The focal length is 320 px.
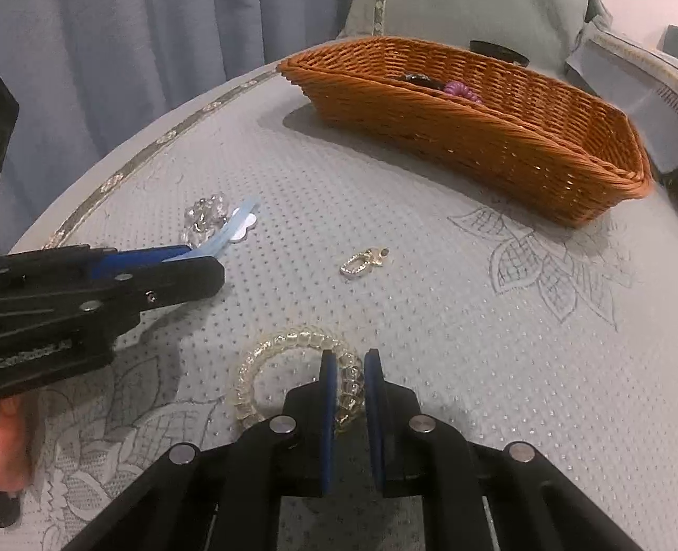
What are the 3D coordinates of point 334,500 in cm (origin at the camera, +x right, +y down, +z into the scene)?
(-0.2, 7.8, 9.3)

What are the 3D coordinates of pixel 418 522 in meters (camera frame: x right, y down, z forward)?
(0.027, 0.085, 0.085)

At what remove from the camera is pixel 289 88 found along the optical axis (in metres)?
0.362

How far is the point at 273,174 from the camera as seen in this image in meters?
0.218

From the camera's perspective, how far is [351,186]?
0.203m

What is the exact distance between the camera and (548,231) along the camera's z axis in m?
0.173

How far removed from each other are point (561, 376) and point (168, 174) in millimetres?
301

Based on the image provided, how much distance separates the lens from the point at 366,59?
291 millimetres

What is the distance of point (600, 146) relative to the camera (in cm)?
20.9

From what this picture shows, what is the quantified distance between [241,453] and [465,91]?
265mm

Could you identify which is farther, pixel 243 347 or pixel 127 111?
pixel 127 111

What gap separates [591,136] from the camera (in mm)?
218

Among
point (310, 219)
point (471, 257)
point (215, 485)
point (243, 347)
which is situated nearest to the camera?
point (215, 485)

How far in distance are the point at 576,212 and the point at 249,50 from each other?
75.3 cm

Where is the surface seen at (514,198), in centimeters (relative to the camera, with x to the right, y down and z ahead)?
(11.7, -5.3, 19.1)

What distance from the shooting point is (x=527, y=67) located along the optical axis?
63.5 centimetres

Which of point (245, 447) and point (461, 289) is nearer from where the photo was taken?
point (245, 447)

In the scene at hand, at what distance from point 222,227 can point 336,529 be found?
0.164m

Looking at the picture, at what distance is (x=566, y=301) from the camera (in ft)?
0.458

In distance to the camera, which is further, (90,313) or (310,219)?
(310,219)

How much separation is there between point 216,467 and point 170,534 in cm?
2.5

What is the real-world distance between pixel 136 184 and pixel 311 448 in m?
0.268

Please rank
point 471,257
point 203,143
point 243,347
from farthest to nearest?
1. point 203,143
2. point 471,257
3. point 243,347
